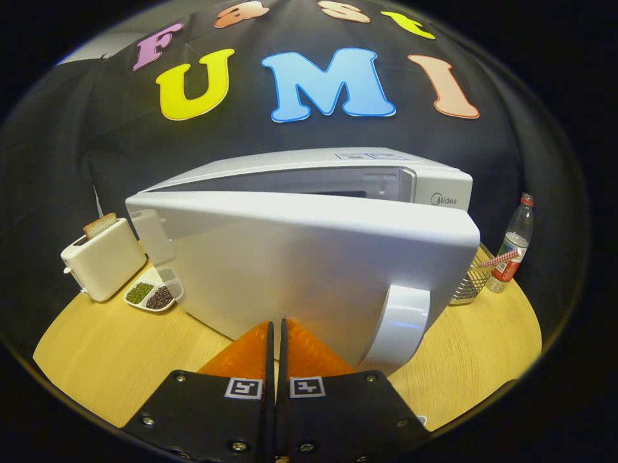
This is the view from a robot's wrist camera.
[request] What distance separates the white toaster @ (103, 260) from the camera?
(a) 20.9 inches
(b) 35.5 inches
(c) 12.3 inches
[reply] c
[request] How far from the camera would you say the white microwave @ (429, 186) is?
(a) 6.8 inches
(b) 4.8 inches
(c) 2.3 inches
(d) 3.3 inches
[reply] a
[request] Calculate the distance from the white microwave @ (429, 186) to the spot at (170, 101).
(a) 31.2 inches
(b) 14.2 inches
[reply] a
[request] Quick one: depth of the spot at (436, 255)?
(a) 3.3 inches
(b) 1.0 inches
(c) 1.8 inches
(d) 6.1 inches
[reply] a
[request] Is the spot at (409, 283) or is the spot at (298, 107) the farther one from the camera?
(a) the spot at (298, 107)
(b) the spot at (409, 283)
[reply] a
